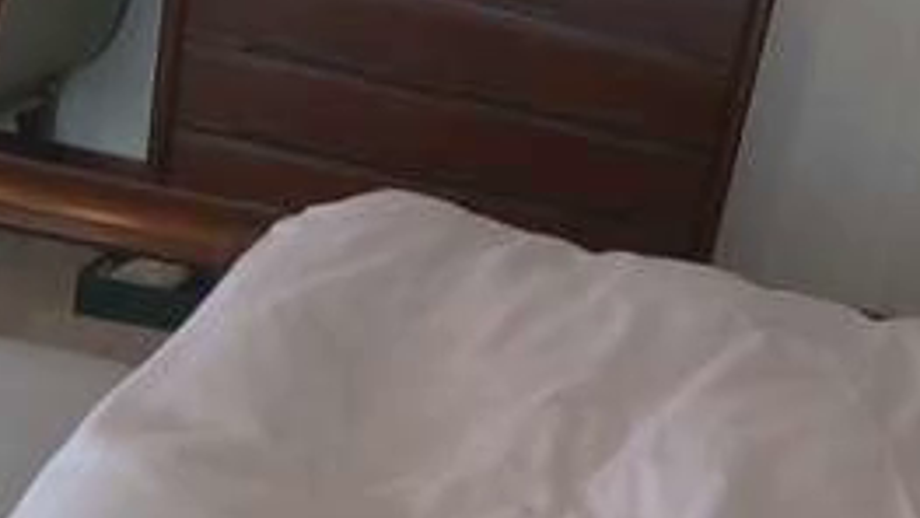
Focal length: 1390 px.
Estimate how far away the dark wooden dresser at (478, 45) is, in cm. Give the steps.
Real size: about 115.0 cm
Edge pixels: (165, 7), (755, 79)
Size in pixels = sqrt((755 - 165)^2 + (79 - 7)^2) = 594 px
Distance from the camera = focal length * real size / size in pixels = 1390 * 115.0 / 594 = 269.1 cm
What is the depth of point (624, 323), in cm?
108.8
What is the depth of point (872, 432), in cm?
99.0
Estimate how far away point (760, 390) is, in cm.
100.7
